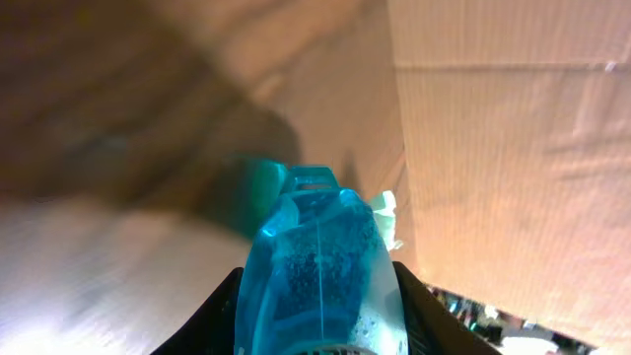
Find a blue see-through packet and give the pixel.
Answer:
(317, 246)

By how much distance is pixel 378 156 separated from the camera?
1.025 ft

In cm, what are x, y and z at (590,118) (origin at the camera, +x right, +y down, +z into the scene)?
(23.5, -4.9, 26.9)

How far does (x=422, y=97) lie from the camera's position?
326 mm

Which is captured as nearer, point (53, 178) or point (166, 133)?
point (53, 178)

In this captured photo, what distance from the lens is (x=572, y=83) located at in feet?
0.85

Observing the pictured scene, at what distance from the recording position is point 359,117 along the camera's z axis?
0.26 meters

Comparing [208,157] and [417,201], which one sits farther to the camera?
[417,201]

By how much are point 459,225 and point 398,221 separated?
0.09 meters

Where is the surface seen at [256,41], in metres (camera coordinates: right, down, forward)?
(-0.027, -0.065, 0.154)

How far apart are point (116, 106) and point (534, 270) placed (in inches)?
19.45

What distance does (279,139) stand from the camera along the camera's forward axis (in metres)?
0.18

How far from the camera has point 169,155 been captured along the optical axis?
0.408 ft

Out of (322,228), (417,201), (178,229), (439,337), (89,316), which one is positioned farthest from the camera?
(417,201)

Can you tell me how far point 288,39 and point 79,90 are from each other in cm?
10.8

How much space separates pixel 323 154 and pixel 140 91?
132mm

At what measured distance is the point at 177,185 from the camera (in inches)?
5.11

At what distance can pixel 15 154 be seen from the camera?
0.09 meters
